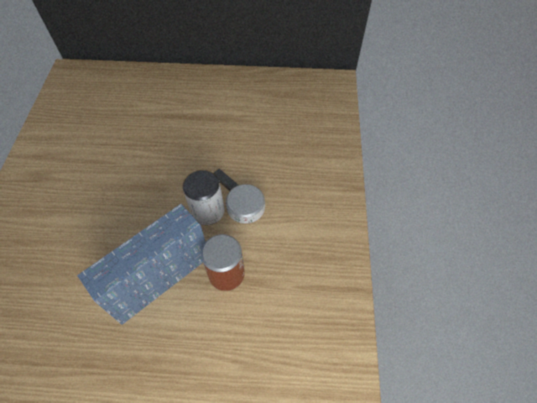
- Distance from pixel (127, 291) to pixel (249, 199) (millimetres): 314
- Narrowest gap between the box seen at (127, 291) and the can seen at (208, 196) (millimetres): 34
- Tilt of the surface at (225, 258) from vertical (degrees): 90
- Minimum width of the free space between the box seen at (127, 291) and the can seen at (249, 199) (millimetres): 90
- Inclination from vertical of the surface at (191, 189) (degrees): 89
